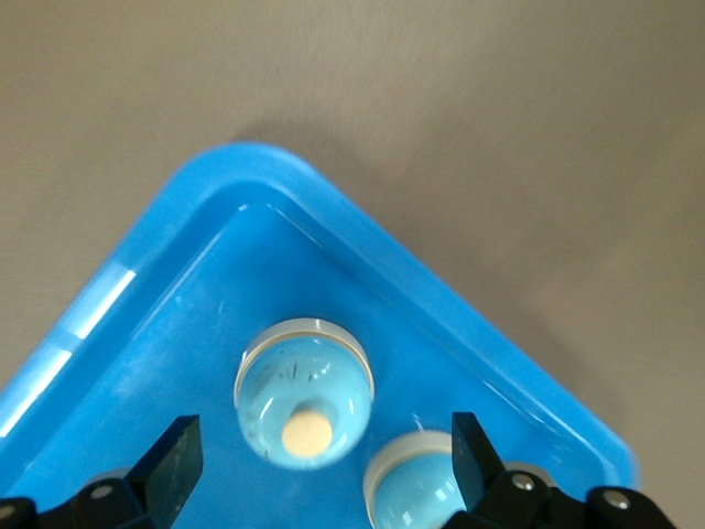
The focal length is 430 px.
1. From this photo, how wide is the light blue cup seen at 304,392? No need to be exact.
About 6 cm
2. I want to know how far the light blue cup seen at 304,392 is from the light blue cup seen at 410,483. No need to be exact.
About 8 cm
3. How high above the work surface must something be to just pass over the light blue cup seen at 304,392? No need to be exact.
About 4 cm
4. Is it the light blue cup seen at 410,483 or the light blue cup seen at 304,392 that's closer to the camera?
The light blue cup seen at 304,392
